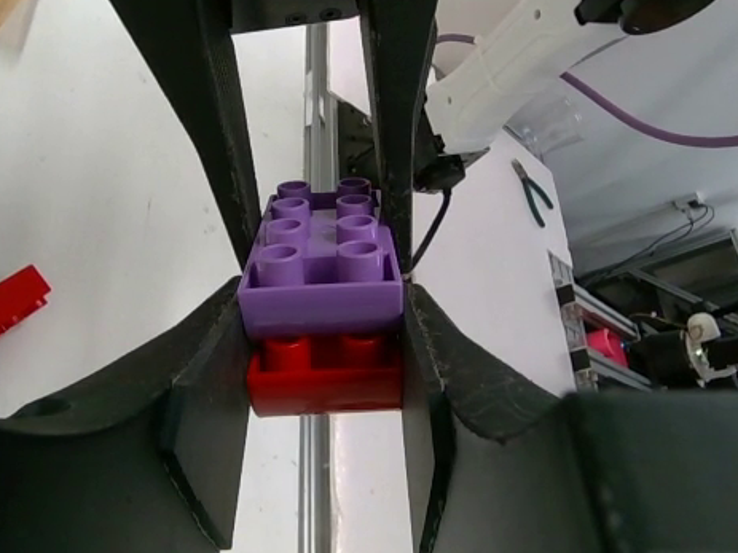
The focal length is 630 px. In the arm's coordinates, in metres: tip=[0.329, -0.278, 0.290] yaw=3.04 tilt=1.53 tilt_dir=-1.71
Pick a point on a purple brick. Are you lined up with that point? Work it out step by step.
Purple brick: pixel (349, 290)
Spot straight below the gripper: (327, 294)
Gap right in the picture ~ -0.013 m, after correcting for the viewing angle (in raw pixels, the point is right of the landing spot)
Gap up in the picture ~ -0.012 m
Picture right, in the arm's axes = (cos(yaw), sin(yaw)) = (cos(3.04), sin(3.04)) = (-0.995, 0.101)
Picture up, in the arm's axes = (-sin(yaw), cos(yaw)) = (-0.101, -0.995)
Move = gap right * picture right + gap up * picture up = -0.013 * (-0.995, 0.101) + (-0.012) * (-0.101, -0.995) = (0.014, 0.011) m
Goal = tip + move = (0.329, -0.278) + (0.014, 0.011) = (0.343, -0.267) m
Distance to move = sqrt(0.014**2 + 0.011**2) = 0.018 m
Lined up (within 0.02 m)? 0.018 < 0.02, so yes
